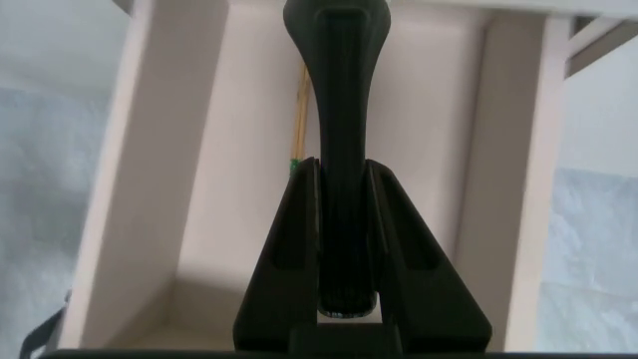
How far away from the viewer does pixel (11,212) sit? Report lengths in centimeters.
86.1 centimeters
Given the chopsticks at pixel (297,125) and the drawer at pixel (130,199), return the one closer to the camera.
the drawer
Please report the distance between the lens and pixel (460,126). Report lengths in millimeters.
417 millimeters
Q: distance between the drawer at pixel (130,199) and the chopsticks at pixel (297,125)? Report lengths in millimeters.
217 millimeters
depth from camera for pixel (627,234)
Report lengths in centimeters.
70.2 centimeters
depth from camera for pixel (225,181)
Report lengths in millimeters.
426 millimeters
